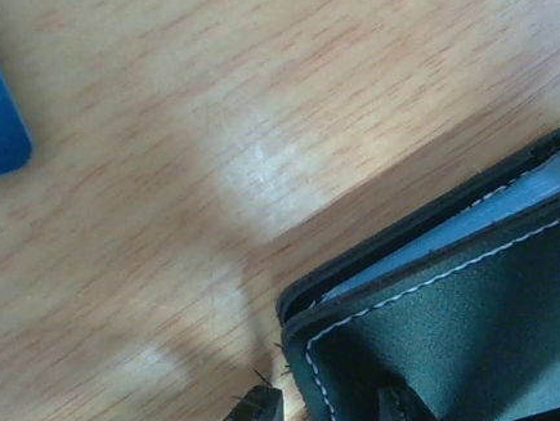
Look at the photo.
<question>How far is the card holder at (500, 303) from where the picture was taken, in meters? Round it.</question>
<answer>0.09</answer>
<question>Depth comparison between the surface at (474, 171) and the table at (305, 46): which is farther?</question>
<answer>surface at (474, 171)</answer>
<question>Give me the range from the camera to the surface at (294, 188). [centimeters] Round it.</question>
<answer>8</answer>
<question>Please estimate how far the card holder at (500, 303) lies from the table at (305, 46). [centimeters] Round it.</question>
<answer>6</answer>
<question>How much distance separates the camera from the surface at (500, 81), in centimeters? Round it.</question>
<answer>9</answer>
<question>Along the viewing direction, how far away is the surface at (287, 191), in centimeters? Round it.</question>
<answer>8</answer>
